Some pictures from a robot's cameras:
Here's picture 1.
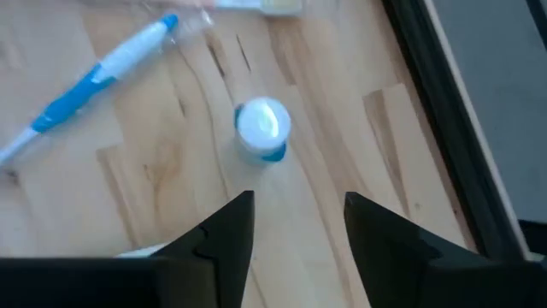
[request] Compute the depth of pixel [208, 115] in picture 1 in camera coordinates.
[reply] about 7.9in
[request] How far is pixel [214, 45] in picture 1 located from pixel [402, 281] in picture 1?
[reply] about 7.7in
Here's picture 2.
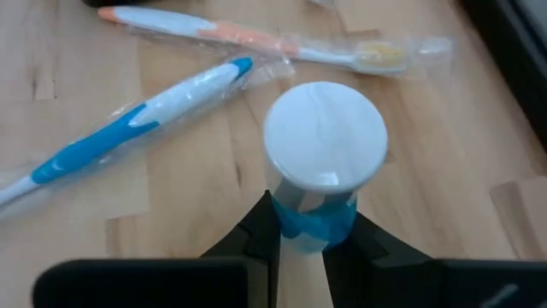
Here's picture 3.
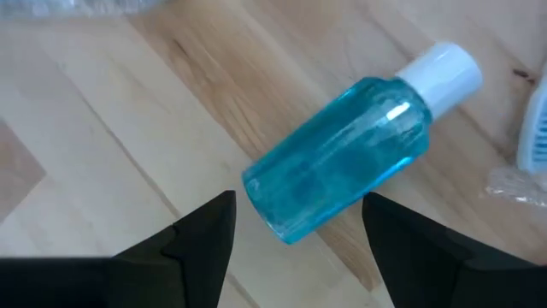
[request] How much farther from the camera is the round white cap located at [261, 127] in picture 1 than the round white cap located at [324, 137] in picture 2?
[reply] 2.4in
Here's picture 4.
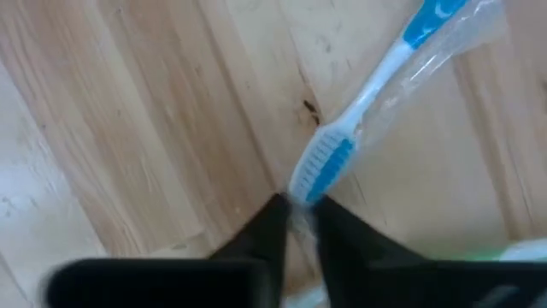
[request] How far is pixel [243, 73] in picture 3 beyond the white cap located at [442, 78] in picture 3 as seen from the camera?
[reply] about 0.9in
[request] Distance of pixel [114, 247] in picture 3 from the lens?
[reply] about 5.5in
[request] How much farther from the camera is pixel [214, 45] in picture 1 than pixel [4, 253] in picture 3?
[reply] 2.1in
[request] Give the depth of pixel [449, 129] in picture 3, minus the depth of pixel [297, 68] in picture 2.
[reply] -2.2in
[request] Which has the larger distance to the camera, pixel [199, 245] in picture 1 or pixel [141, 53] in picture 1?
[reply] pixel [141, 53] in picture 1
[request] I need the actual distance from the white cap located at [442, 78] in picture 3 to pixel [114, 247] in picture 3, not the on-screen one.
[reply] about 6.5in
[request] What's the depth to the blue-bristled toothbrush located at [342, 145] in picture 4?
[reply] about 3.8in
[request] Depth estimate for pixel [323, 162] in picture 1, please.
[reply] about 8.2in
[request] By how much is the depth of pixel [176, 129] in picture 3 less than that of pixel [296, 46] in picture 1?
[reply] 3.3in
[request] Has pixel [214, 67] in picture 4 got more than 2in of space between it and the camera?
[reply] yes
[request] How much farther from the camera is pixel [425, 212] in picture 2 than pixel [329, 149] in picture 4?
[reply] 1.9in
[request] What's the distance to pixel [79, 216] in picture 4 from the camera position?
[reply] about 4.4in
